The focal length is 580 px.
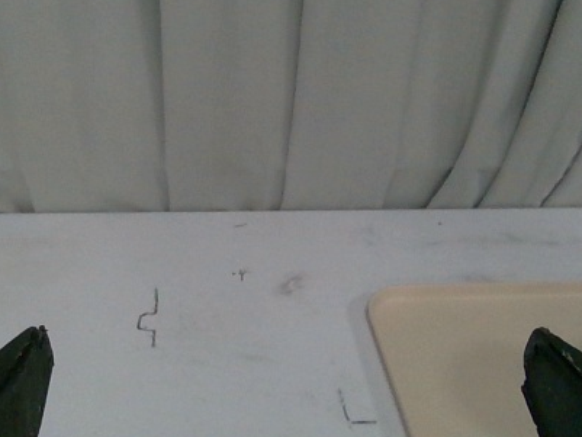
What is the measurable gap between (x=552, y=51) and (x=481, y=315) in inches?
9.43

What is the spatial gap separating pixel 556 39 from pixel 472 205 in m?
0.192

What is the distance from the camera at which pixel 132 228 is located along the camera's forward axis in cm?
57.8

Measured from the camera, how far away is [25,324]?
0.452 meters

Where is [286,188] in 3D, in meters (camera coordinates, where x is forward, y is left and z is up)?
(0.590, 0.006, 0.031)

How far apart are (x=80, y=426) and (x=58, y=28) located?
12.27 inches

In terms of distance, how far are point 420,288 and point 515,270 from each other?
111mm

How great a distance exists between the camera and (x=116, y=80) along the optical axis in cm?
49.3

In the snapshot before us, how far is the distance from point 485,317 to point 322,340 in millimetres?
144

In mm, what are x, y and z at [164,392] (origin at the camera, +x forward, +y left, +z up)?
(406, 90, -124)

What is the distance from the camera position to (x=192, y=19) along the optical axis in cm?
46.4

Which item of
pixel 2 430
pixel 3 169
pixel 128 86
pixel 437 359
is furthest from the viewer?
pixel 3 169

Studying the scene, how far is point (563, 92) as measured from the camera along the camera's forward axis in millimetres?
552

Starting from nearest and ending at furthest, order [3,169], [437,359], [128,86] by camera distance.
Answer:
[437,359]
[128,86]
[3,169]

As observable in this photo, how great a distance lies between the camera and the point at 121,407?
0.392m

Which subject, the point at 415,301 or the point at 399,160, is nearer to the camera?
the point at 415,301

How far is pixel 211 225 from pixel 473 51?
11.64 inches

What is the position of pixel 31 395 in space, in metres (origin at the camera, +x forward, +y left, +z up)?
(0.087, 0.041, -0.028)

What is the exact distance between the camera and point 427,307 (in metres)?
0.513

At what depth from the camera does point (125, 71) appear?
19.28 inches

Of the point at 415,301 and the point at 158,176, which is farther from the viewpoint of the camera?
the point at 158,176

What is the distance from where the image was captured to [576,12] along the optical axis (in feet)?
1.677
